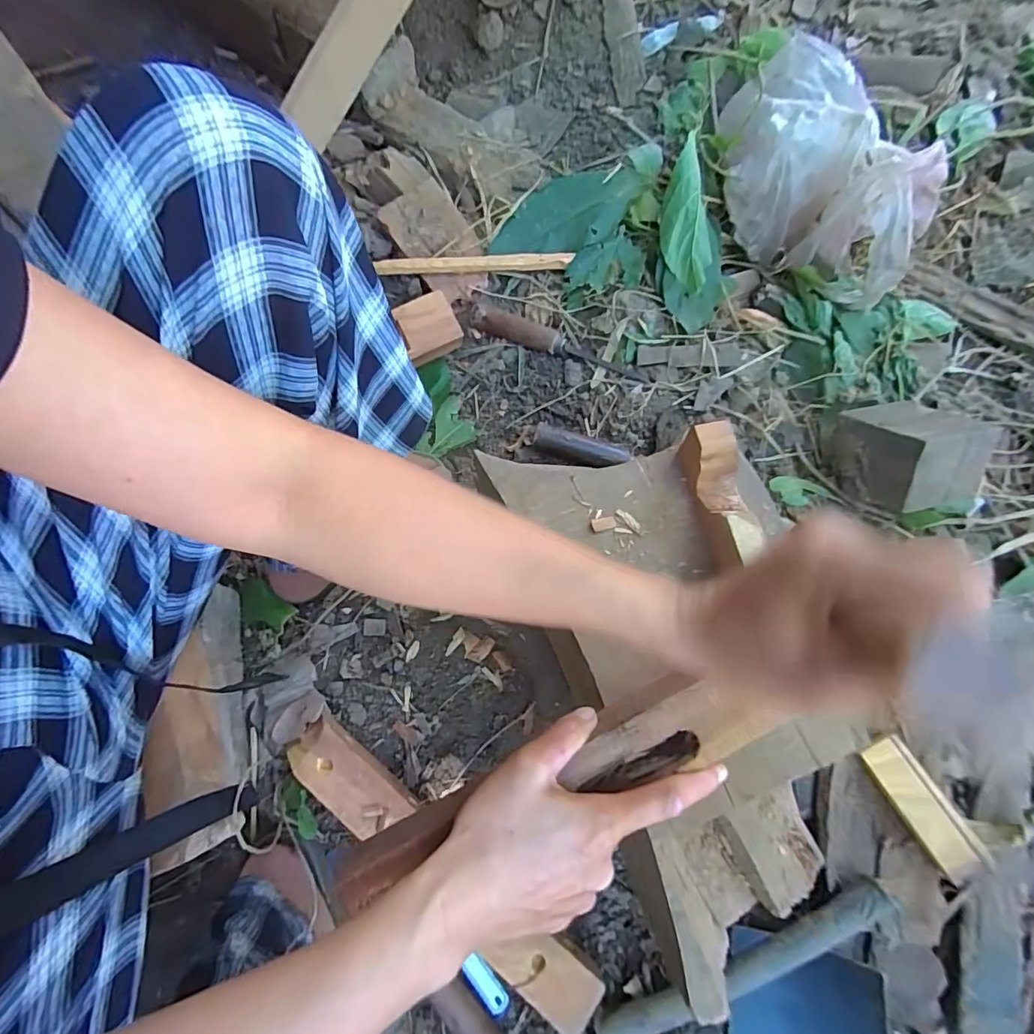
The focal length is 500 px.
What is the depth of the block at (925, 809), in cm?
45.4
